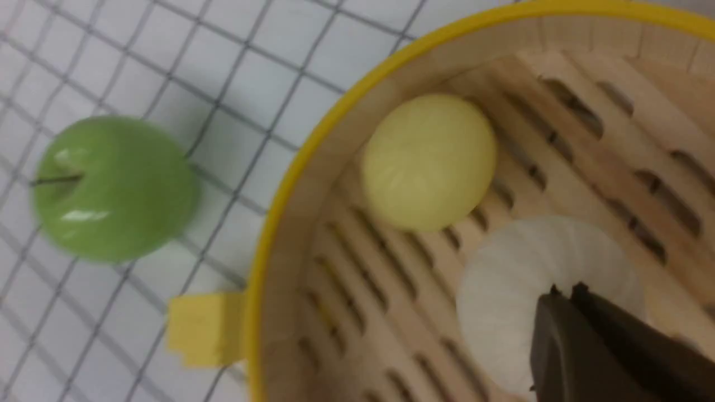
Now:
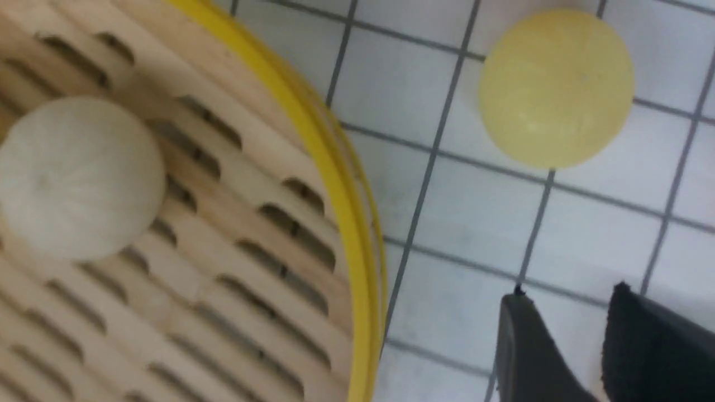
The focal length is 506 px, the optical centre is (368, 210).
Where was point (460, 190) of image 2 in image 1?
out of view
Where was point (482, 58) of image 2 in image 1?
out of view
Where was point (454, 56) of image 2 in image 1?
out of view
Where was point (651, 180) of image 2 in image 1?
out of view
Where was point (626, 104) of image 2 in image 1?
out of view
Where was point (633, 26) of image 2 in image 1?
out of view
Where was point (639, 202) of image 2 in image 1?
out of view
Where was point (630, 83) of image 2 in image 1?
out of view
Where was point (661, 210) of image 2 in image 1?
out of view
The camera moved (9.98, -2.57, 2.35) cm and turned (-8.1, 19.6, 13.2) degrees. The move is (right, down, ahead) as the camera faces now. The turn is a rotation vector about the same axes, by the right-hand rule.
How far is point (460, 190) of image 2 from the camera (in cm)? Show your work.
Same point in image 1: out of view, so can't triangulate
Estimated depth ≈ 21.7 cm
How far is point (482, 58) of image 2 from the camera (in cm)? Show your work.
Same point in image 1: out of view, so can't triangulate
Estimated depth ≈ 21.3 cm
